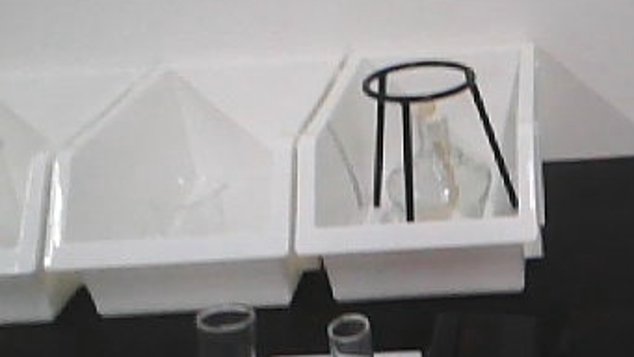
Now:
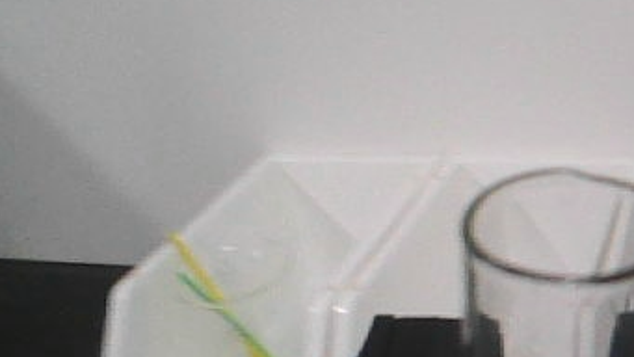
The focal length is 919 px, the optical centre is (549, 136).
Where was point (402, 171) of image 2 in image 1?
[109, 80]
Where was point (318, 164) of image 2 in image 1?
[21, 79]
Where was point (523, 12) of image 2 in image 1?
out of view
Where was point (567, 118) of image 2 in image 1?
[267, 21]
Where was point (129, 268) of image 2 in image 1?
out of view
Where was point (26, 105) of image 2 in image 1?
out of view
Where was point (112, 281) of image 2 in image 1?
out of view
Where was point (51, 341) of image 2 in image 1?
out of view
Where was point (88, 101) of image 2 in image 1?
out of view
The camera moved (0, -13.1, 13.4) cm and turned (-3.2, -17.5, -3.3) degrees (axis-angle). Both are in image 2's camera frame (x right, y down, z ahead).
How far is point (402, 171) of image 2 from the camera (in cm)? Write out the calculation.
In image 1: (109, 80)
Lens distortion: small
With the camera's turn undone = (109, 80) rotated by (3.2, 17.5, 3.3) degrees = (422, 20)
Parallax in y = 20 − 171 = -151 px
Pixels from centre = 20 − 136 = -116 px
Depth = (focal length × move down − pixels from centre × move ahead) / parallax = (919 × (-13.1) − (-116) × 13.4) / (-151) = (-12038.9 − (-1554.4)) / (-151) = -10484.5 / (-151) = 69.4 cm
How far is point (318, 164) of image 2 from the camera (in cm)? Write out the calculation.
In image 1: (21, 79)
Lens distortion: too large to triangulate
Estimated depth ≈ 72.0 cm
